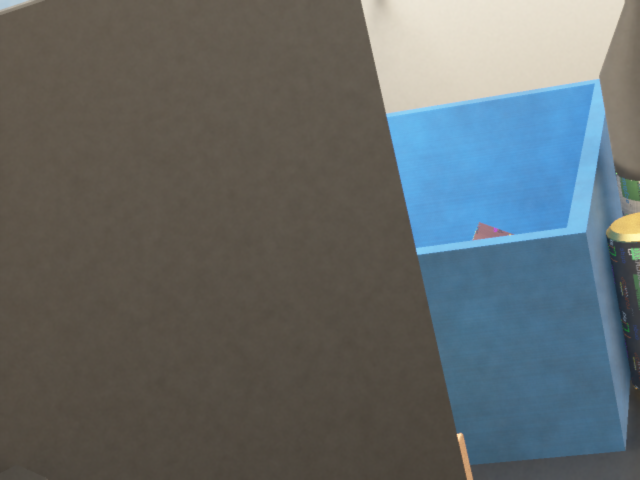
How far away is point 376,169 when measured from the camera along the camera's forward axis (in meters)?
0.702

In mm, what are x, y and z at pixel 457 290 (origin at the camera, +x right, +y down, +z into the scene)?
(97, 36, 1039)

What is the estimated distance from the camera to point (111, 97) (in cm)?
60.4

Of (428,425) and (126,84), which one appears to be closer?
(126,84)

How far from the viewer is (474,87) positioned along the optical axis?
7.011ft

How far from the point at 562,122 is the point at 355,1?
72.5 cm

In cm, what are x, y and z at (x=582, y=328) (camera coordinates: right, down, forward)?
(18.4, 6.2, 102.9)

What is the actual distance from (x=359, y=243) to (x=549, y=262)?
34.6cm

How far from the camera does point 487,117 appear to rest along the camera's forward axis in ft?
4.561

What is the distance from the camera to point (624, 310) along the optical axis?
1109 mm

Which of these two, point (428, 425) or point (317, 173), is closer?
point (317, 173)

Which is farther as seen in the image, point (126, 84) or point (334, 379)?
point (334, 379)

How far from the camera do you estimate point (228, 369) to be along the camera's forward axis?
0.658 metres

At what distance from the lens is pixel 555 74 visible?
6.892 ft

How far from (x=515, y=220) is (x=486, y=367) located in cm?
38.8

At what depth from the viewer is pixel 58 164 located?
591 mm

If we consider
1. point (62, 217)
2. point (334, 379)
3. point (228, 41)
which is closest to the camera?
point (62, 217)

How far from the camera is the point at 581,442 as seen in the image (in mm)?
1062

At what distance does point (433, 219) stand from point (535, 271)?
423 millimetres

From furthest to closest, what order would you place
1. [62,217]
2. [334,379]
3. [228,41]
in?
[334,379]
[228,41]
[62,217]

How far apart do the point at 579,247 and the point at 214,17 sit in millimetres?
448

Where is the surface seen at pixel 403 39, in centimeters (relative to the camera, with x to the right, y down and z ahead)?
(14.6, -35.0, 256.5)

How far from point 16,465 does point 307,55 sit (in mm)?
223
